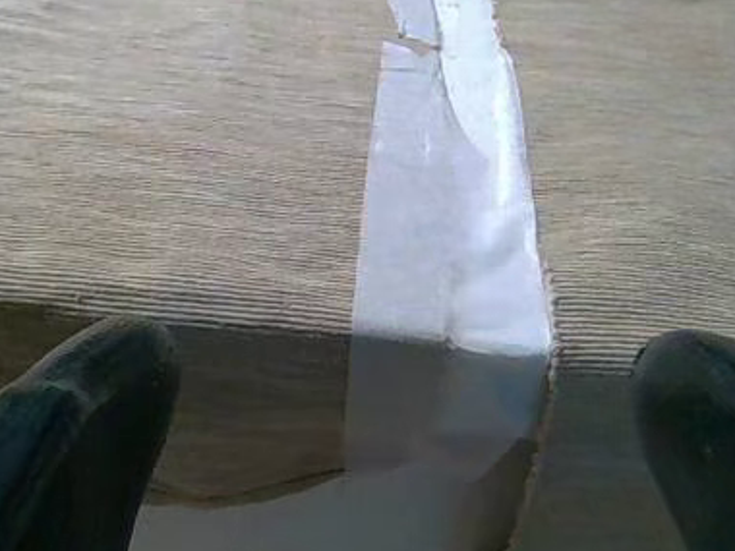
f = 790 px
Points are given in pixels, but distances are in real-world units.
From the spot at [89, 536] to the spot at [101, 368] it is 1.7 cm.
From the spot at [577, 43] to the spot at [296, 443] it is 16.9 cm.
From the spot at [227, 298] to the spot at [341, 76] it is 10.1 cm.
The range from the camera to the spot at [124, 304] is 17.6 cm.
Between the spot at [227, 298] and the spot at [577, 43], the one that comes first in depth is the spot at [227, 298].
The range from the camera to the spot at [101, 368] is 8.0 cm.
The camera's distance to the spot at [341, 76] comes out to 24.8 cm.
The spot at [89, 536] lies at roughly 7.4 cm from the camera.
